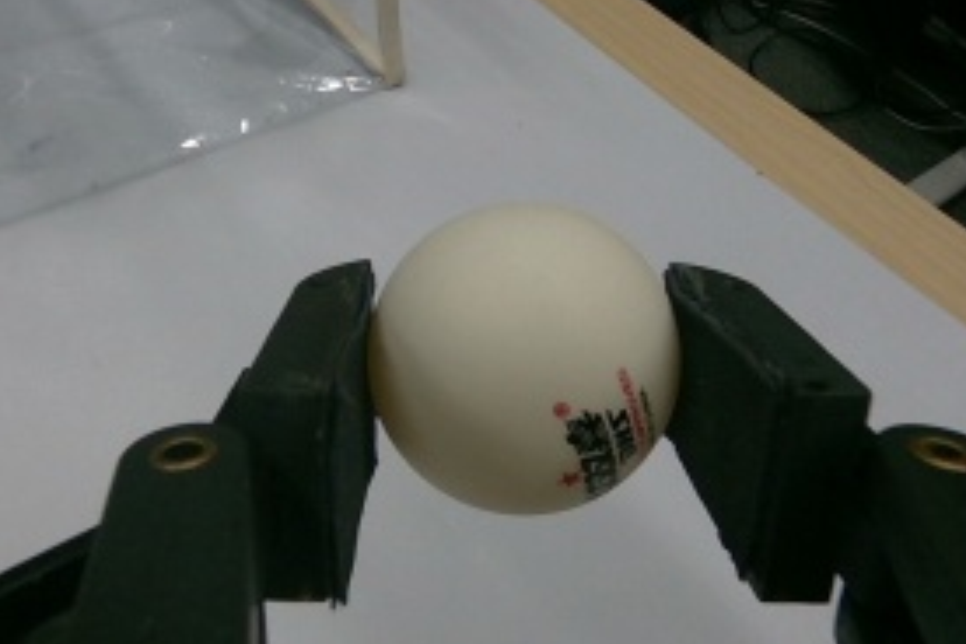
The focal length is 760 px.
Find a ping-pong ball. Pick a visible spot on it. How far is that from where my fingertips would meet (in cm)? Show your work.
Where the fingertips would meet: pixel (517, 323), depth: about 11.2 cm
Ping-pong ball: pixel (523, 323), depth: about 8.2 cm
Ahead = object depth - fingertip depth = 8.2 - 11.2 = -3.0 cm
Right of the fingertips: about -0.2 cm
Down from the fingertips: about -0.2 cm
Straight-line distance = sqrt(ahead^2 + right^2 + down^2) = sqrt((-3.0)^2 + (-0.2)^2 + (-0.2)^2) = 3.0 cm
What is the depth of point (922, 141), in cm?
147.2
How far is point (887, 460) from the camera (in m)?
0.066
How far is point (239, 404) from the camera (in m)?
0.072
